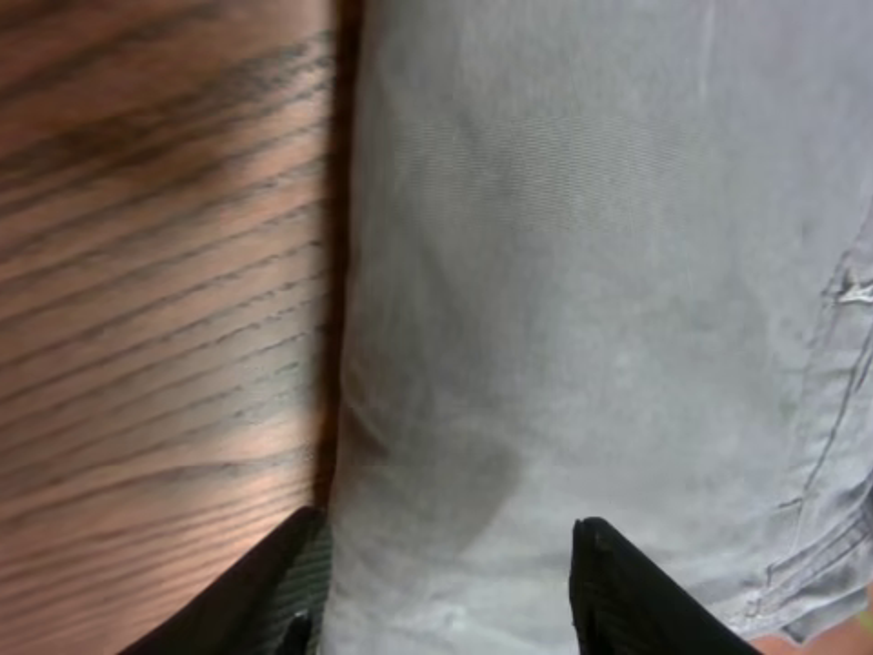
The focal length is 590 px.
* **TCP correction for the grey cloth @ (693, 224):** right by 6.0 cm, then up by 3.1 cm
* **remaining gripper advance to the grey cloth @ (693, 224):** 7.1 cm
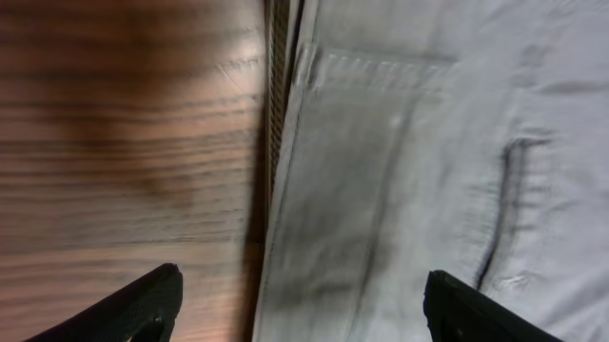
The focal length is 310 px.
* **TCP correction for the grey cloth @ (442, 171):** right by 6.2 cm, then up by 1.2 cm
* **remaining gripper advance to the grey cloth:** 5.2 cm
